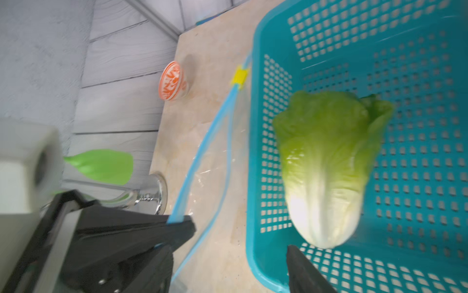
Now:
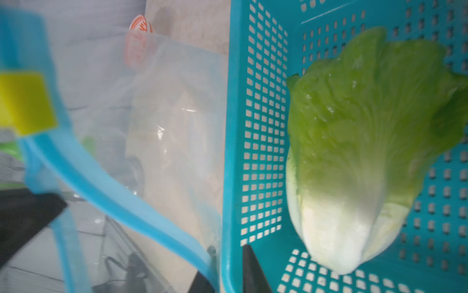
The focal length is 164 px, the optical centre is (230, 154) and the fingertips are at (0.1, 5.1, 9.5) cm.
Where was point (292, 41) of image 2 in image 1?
[295, 81]
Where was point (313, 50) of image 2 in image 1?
[311, 88]
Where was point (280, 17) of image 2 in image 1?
[286, 66]
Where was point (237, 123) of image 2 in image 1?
[257, 140]
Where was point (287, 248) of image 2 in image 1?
[297, 240]
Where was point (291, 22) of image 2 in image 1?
[294, 68]
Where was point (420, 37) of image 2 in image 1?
[384, 81]
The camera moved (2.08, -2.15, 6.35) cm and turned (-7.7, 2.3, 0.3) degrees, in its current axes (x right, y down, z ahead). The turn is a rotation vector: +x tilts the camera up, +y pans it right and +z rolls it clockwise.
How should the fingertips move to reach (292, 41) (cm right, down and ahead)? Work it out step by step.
In image 1: (295, 81)
Lens distortion: small
Without the rotation = (295, 81) rotated by (7.7, -2.3, -0.3) degrees = (291, 54)
Disparity in y = 54 - 41 = 13 px
Pixels from centre = 54 - 154 = -100 px
Depth = (focal length * move down - pixels from centre * move ahead) / disparity = (164 * (-2.15) - (-100) * 6.35) / 13 = (-352.6 - (-635)) / 13 = 282.4 / 13 = 21.7 cm
Right of the camera ~ 8.2 cm
Down from the camera ~ -14.0 cm
From the fingertips = (right, down, depth) - fingertips = (8.2, -14.0, 21.7) - (0.1, 5.1, 9.5) = (8.1, -19.1, 12.2) cm
Would closing now pinch that exact spot? no
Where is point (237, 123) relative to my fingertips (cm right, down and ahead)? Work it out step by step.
In image 1: (257, 140)
Lens distortion: small
Without the rotation = (257, 140) rotated by (7.7, -2.3, -0.3) degrees = (251, 117)
Disparity in x = 251 - 237 = 14 px
Pixels from centre = 251 - 230 = 21 px
Depth = (focal length * move right - pixels from centre * move ahead) / disparity = (164 * 2.08 - 21 * 6.35) / 14 = (341.12 - 133.35) / 14 = 207.77 / 14 = 14.8 cm
Right of the camera ~ 0.6 cm
Down from the camera ~ -2.6 cm
From the fingertips = (right, down, depth) - fingertips = (0.6, -2.6, 14.8) - (0.1, 5.1, 9.5) = (0.5, -7.7, 5.3) cm
Would closing now pinch that exact spot? no
